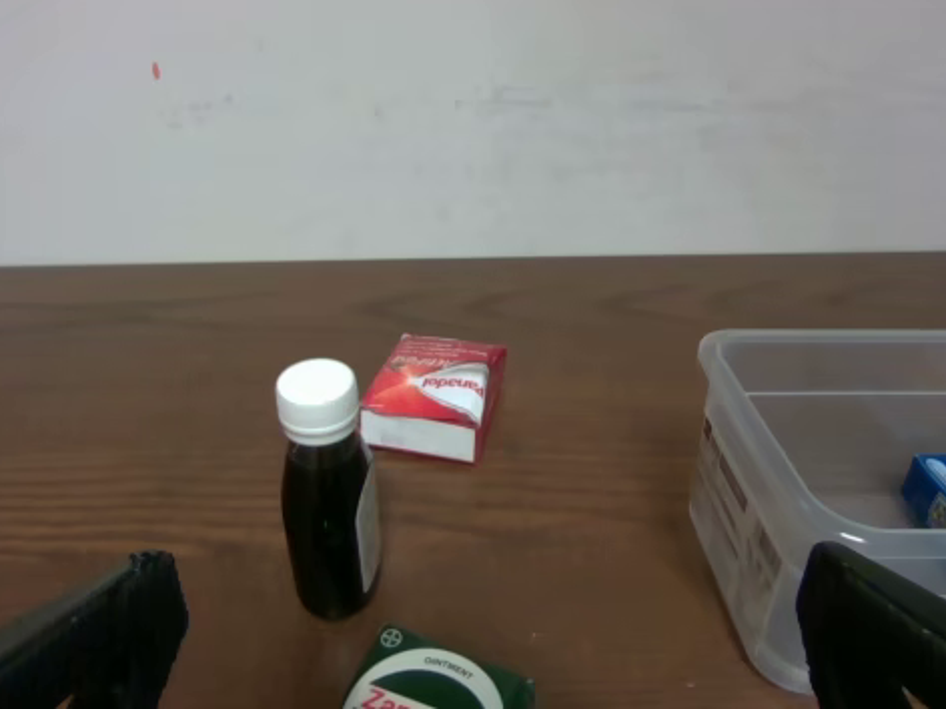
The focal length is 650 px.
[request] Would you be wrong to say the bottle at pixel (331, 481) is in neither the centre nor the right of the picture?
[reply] No
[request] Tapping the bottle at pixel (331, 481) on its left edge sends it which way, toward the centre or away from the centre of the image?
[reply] Toward the centre
